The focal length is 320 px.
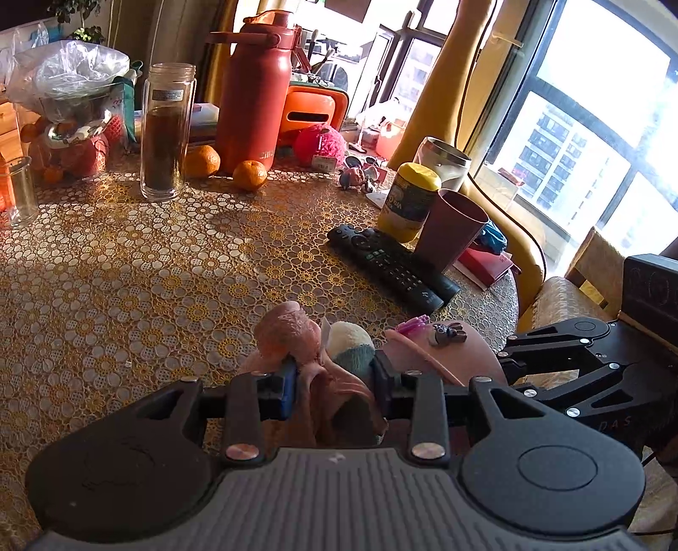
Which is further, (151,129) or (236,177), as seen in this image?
(236,177)

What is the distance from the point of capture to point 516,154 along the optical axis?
6.961 ft

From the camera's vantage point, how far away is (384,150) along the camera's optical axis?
242.9 cm

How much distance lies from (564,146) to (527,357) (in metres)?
2.65

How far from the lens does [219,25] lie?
3.413 feet

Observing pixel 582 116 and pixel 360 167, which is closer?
pixel 360 167

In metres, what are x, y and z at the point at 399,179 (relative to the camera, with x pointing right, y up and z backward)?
(0.084, 0.135, -0.393)

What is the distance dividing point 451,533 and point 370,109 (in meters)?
2.89

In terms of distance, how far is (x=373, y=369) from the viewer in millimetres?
132

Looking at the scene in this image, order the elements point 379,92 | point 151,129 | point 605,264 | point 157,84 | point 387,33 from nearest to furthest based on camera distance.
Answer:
point 157,84, point 151,129, point 605,264, point 387,33, point 379,92

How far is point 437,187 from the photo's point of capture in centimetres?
38.7

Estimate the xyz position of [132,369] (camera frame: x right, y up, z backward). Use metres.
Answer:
(-0.159, -0.068, -0.205)

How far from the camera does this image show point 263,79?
1.211 feet

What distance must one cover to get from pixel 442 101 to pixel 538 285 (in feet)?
2.11

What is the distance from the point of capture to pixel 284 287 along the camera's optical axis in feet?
1.06

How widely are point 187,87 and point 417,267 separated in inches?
14.19

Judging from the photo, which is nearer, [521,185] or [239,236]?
[239,236]

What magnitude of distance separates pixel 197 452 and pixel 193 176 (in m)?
0.45

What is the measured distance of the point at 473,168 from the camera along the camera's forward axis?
1097 mm

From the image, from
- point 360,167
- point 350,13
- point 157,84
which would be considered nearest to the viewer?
point 157,84

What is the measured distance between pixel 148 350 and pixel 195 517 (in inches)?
8.79

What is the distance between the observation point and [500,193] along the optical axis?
2.08 m

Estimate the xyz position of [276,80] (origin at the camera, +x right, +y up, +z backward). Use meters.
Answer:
(-0.085, 0.288, -0.381)
